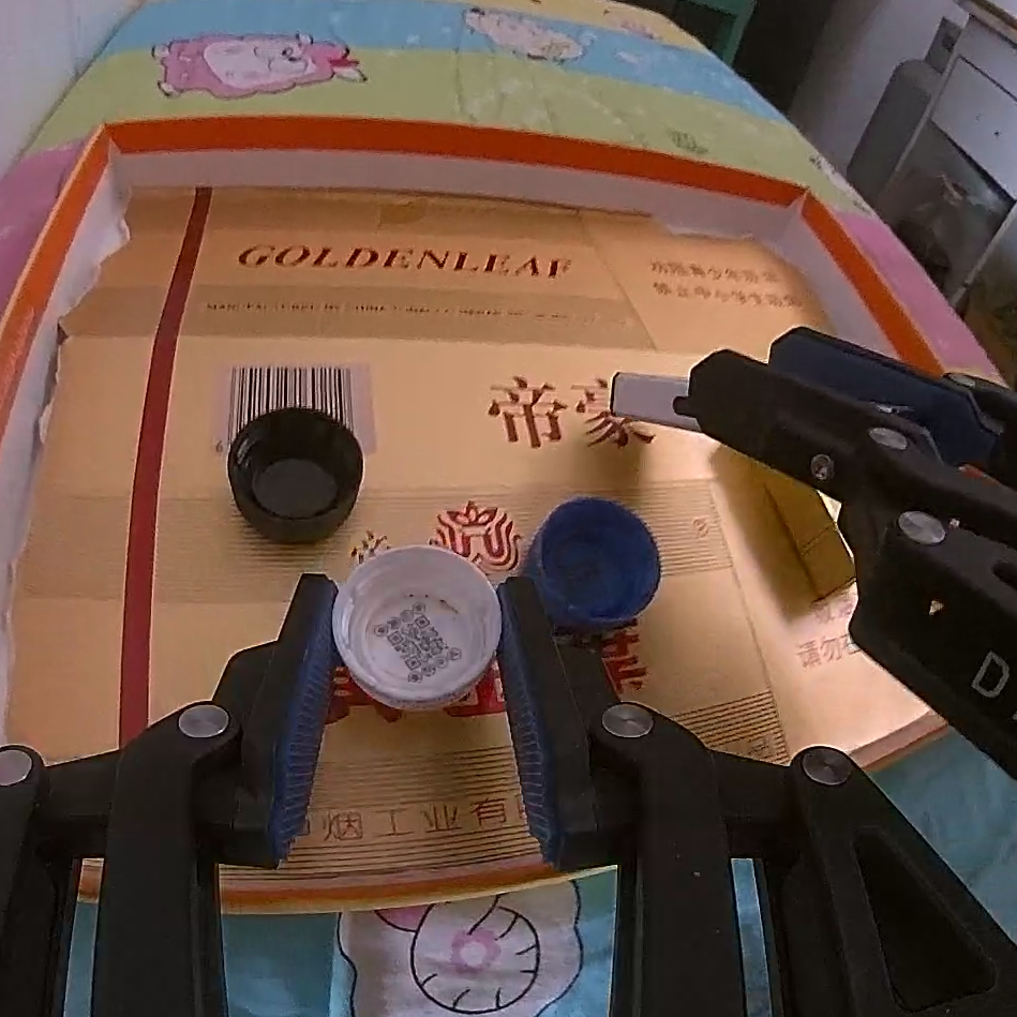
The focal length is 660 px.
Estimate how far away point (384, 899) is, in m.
0.086
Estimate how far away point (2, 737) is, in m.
0.108
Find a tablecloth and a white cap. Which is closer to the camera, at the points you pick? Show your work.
Tablecloth: pixel (328, 33), depth ≈ 36.8 cm
White cap: pixel (416, 630), depth ≈ 12.0 cm
Compare the depths: 12.0 < 36.8
Answer: white cap
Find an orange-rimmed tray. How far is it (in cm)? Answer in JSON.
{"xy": [435, 135], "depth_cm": 22.8}
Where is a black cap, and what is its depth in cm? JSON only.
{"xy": [296, 475], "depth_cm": 15.2}
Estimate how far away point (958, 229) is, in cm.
107.3
